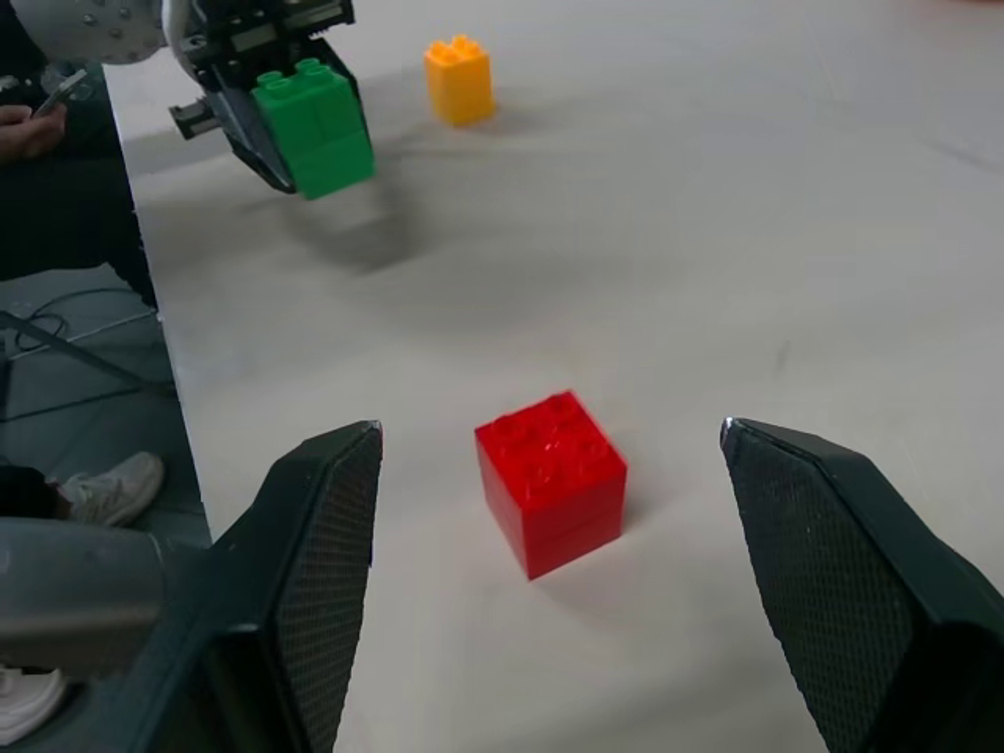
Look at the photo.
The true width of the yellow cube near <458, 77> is 4 centimetres.
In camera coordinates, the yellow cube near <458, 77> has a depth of 36 centimetres.
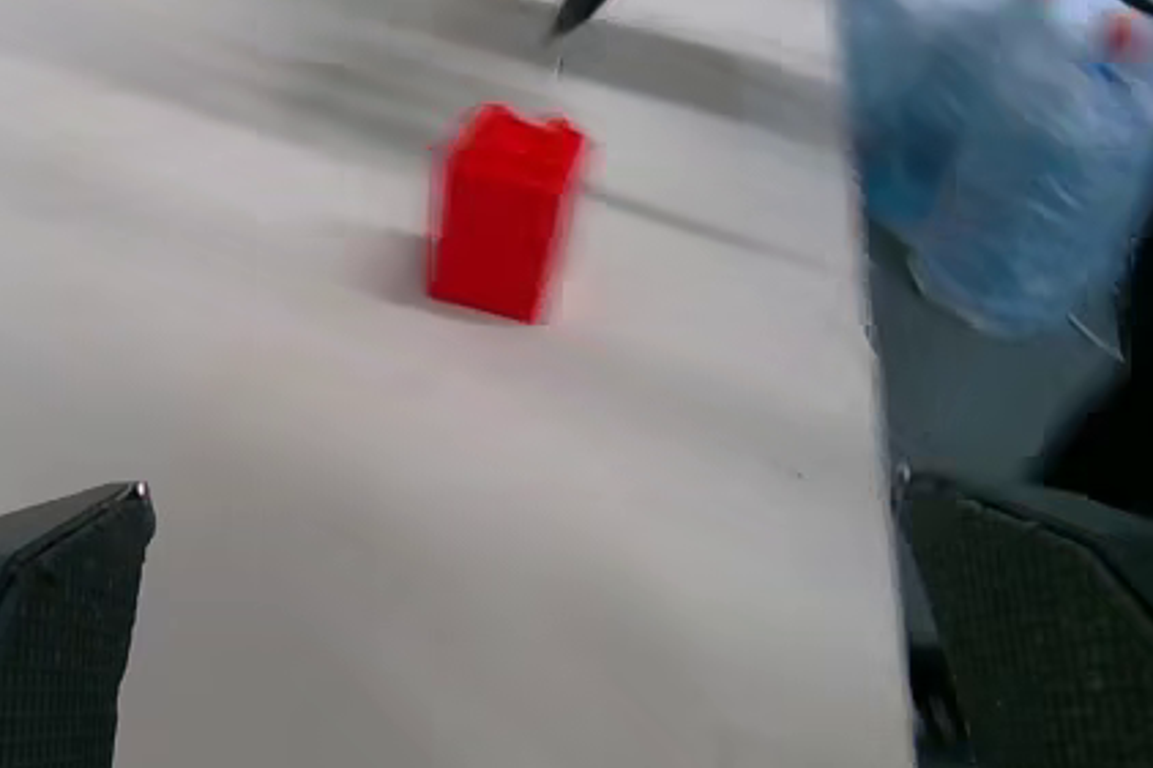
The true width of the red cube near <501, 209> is 3 centimetres.
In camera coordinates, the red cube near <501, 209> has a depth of 25 centimetres.
